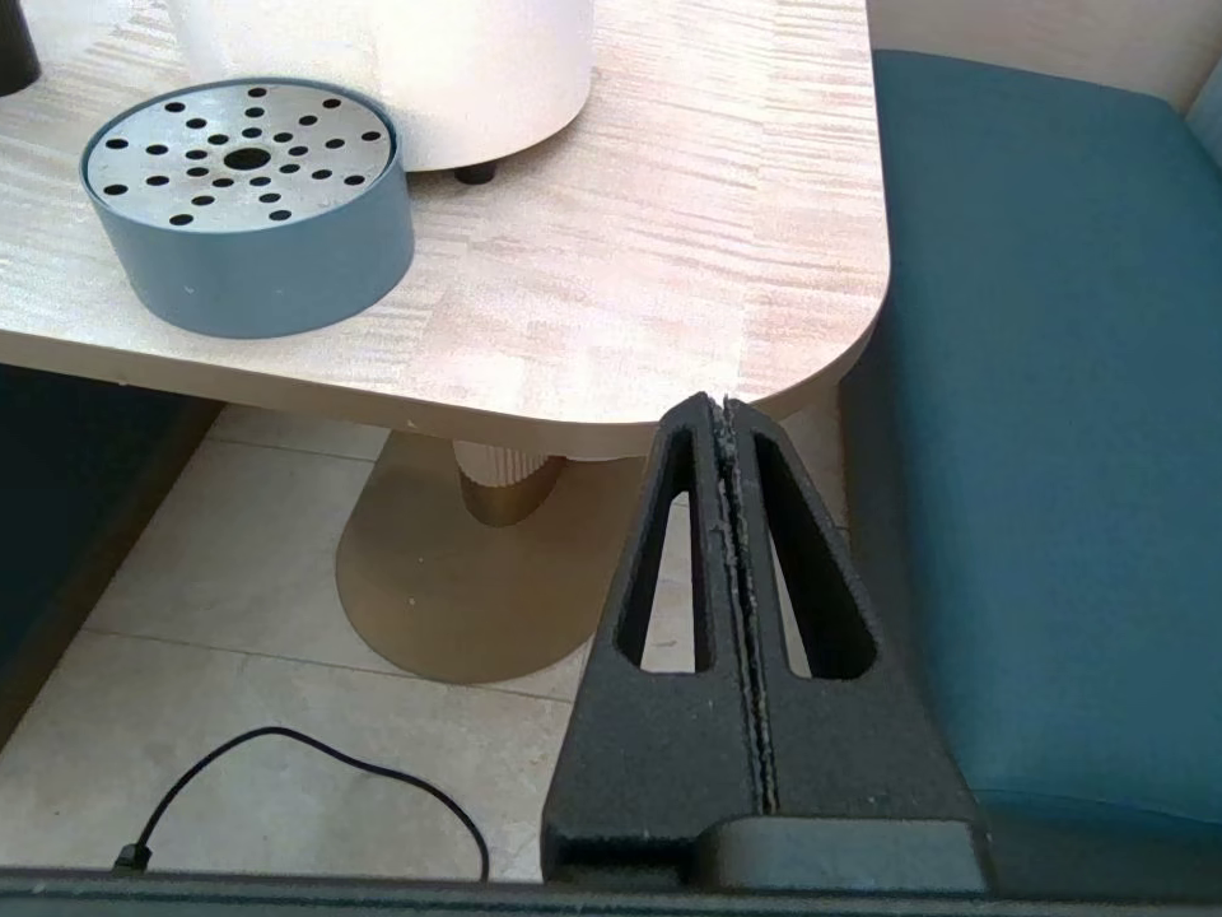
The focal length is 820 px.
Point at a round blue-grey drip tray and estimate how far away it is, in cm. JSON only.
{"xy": [245, 180], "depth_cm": 31.5}
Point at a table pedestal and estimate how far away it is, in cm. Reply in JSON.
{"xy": [470, 594], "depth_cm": 109.6}
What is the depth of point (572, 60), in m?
0.41
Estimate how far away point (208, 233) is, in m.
0.29
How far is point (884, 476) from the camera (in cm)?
83.3
